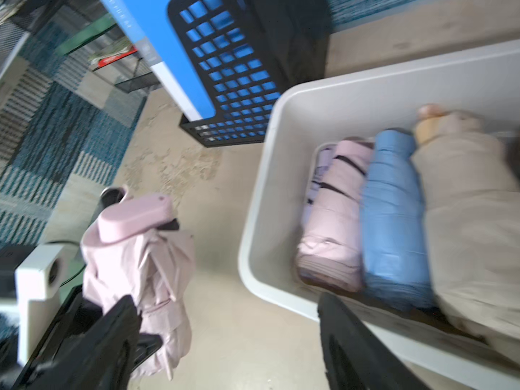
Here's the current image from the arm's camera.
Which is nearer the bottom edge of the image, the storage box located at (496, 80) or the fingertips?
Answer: the fingertips
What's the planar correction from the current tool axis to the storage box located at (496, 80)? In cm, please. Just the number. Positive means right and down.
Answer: (+22, -6)
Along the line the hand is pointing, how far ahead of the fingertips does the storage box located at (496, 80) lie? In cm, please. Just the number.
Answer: 15
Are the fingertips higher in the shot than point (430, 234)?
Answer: no
